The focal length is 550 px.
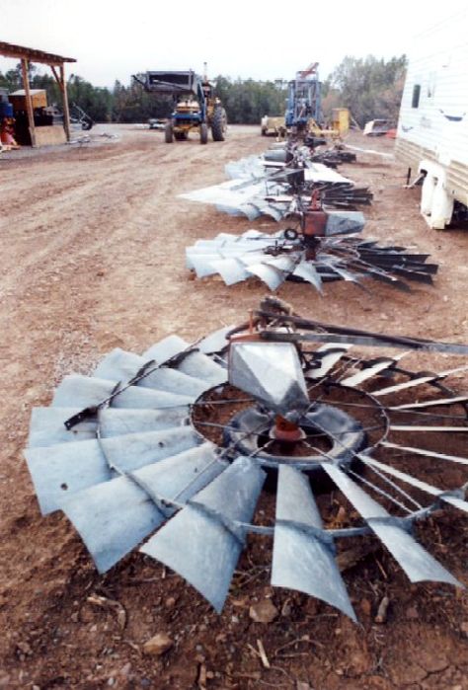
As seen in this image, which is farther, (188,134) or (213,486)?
(188,134)

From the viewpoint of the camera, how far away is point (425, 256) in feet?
28.4

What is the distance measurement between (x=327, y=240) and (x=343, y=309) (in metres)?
2.51

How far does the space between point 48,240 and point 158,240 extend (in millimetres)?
2173

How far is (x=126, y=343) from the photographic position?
21.9ft

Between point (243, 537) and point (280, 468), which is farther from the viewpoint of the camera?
point (280, 468)

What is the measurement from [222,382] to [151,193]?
11.9m

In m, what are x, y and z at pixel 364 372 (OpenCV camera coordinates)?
(1.22, 0.26, 5.10)

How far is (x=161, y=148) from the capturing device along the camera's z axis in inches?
993

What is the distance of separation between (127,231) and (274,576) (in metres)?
10.2

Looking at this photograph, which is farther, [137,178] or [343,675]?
[137,178]

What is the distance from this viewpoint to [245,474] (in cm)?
350

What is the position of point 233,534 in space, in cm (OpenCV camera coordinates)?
(0, 102, 295)

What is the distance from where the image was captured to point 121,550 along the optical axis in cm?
288

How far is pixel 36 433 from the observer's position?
4.01 m

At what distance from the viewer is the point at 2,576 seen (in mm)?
3434

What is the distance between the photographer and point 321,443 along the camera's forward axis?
175 inches

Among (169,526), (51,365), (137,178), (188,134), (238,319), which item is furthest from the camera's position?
(188,134)

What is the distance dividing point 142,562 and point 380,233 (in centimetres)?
994

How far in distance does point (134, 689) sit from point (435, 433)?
10.2ft

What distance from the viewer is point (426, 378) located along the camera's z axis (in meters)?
4.88

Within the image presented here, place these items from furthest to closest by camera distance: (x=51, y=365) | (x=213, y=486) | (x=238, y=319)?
(x=238, y=319) → (x=51, y=365) → (x=213, y=486)

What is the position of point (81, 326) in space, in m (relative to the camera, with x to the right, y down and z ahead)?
(-1.99, -0.24, 7.12)
